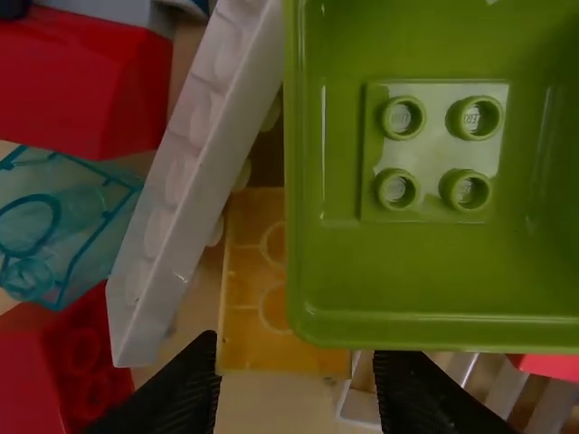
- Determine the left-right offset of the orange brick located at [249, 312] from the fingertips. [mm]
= left: 12
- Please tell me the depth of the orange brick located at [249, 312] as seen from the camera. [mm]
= 86
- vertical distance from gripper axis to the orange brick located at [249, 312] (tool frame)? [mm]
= up: 15
